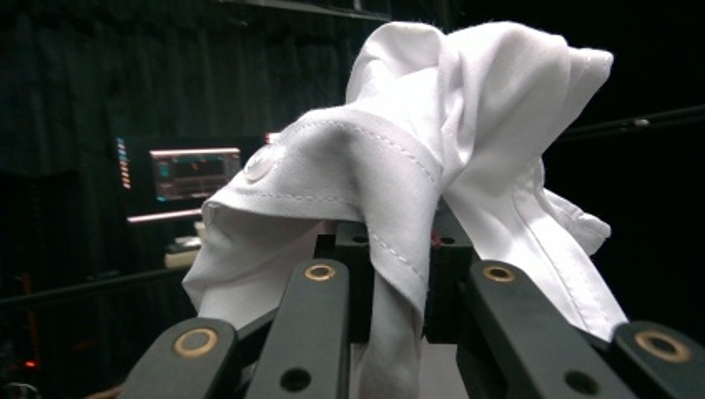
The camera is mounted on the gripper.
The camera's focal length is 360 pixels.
quick q: the spot at 368,255 under 14 centimeters from the cam? (yes/no)
Yes

quick q: the spot at 17,268 under 350 centimeters from the cam? (yes/no)
Yes

quick q: the spot at 254,138 under 120 centimeters from the cam? (yes/no)
No

quick q: the spot at 296,79 under 120 centimeters from the cam? (yes/no)
No

quick q: the spot at 150,111 under 100 centimeters from the cam? (yes/no)
No

quick q: the spot at 183,170 under 300 centimeters from the cam? (yes/no)
Yes

Where along the depth axis is the spot at 157,57, counting from the camera?
The depth is 173 centimeters.

